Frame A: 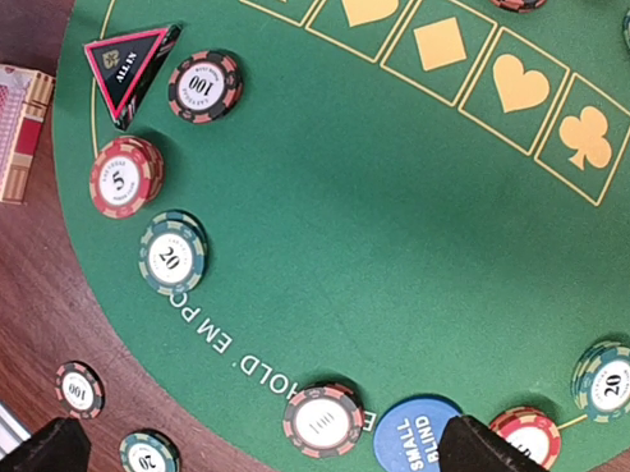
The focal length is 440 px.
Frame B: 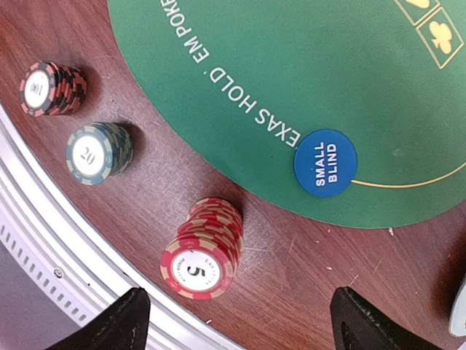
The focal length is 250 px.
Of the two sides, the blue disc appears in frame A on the right.
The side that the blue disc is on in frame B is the right.
